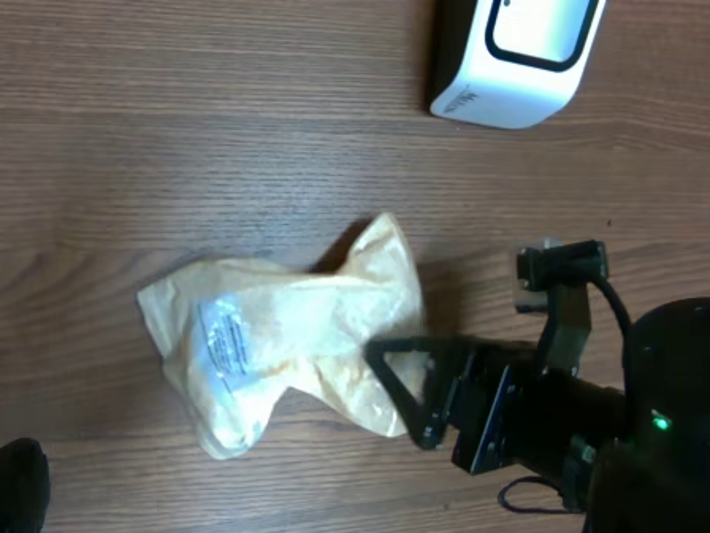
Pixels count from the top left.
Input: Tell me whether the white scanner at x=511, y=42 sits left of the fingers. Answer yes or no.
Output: No.
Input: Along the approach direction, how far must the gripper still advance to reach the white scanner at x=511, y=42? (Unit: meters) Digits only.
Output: 0.289
